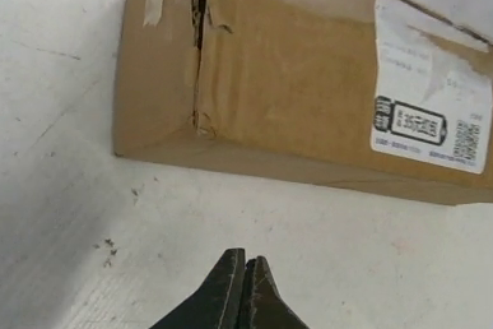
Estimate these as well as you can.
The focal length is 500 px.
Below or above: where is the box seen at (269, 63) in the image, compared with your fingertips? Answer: above
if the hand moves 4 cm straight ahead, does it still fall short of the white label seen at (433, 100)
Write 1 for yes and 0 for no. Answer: 1
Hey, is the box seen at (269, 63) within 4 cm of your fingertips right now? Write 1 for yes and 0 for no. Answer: 0
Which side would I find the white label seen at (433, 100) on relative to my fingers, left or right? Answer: right
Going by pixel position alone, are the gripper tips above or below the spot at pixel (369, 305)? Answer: above
